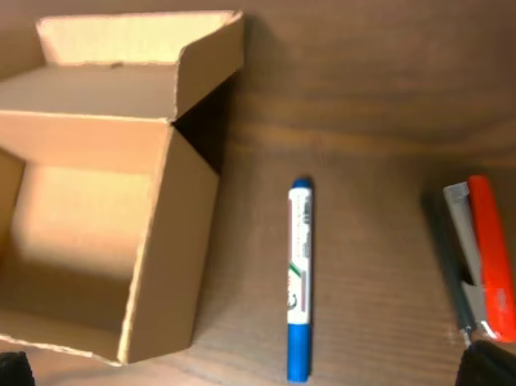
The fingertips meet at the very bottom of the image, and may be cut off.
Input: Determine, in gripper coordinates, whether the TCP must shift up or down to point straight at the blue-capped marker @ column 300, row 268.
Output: down
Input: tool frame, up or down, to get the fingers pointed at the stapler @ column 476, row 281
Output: down
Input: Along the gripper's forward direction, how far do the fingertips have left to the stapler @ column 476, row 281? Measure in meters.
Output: 0.147
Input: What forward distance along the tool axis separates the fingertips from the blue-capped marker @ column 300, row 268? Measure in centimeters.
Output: 17.6
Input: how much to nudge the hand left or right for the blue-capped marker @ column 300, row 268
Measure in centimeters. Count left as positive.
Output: -4.5
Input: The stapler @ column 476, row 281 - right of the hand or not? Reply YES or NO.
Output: YES
